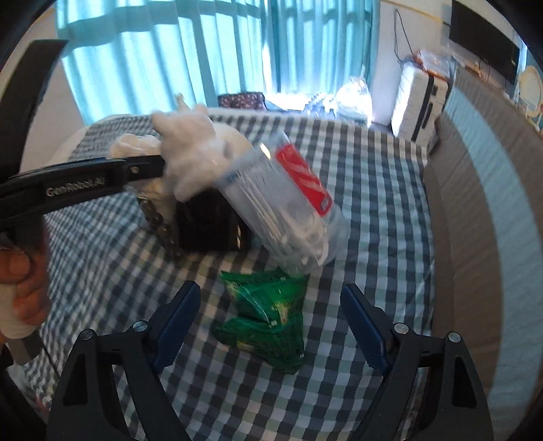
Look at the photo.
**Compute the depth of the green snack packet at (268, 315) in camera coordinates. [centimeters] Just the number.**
12.2

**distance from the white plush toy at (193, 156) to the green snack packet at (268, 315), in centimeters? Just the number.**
11.0

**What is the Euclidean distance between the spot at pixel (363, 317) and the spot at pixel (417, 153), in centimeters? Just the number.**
25.7

